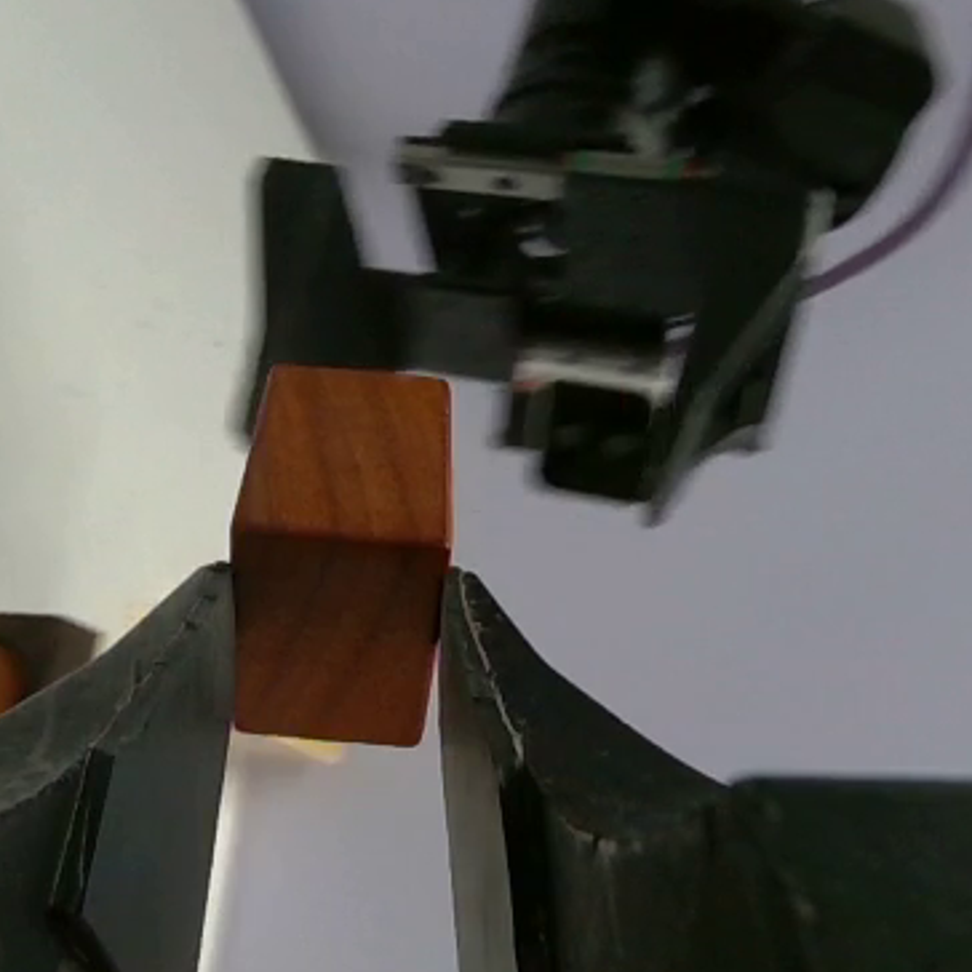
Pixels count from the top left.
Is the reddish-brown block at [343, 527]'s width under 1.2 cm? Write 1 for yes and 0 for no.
0
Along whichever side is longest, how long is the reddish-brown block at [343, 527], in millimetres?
58
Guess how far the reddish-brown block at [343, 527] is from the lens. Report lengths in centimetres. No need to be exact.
14
